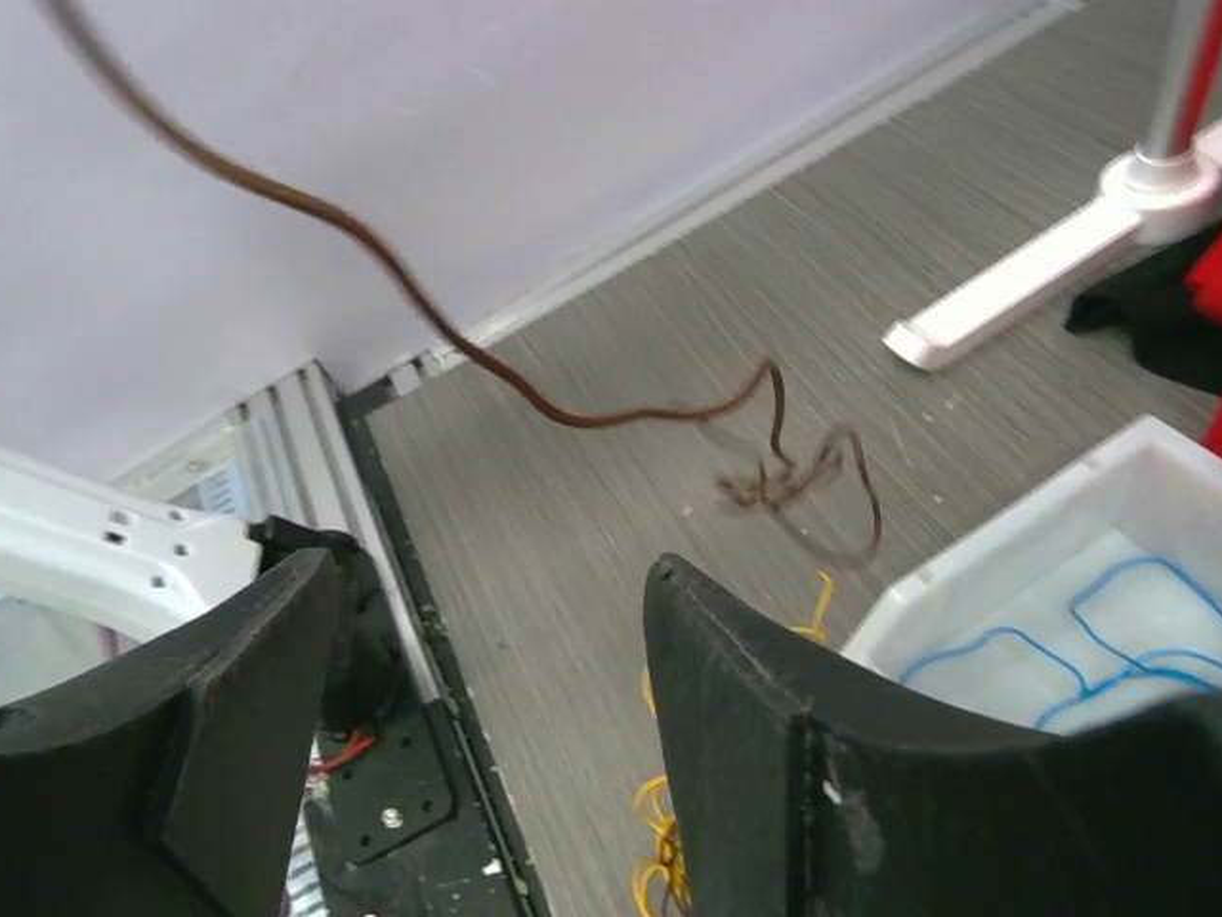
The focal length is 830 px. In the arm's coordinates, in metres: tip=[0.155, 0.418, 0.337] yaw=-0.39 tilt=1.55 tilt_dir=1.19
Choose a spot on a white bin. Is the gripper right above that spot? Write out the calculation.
White bin: at (1154, 497)
Spot straight below the gripper: (727, 909)
Gap right in the picture ≈ 0.225 m
Gap up in the picture ≈ 0.143 m
Picture right, in the arm's axes = (cos(yaw), sin(yaw)) = (cos(-0.39), sin(-0.39)) = (0.925, -0.380)
Picture up, in the arm's axes = (-sin(yaw), cos(yaw)) = (0.380, 0.925)
Move = gap right × picture right + gap up × picture up = 0.225 × (0.925, -0.380) + 0.143 × (0.380, 0.925) = (0.262, 0.047) m
Goal = tip + move = (0.155, 0.418) + (0.262, 0.047) = (0.417, 0.465) m
Distance to move = √(0.262² + 0.047²) = 0.266 m
Lined up (within 0.02 m)? 0.266 ≥ 0.02, so no
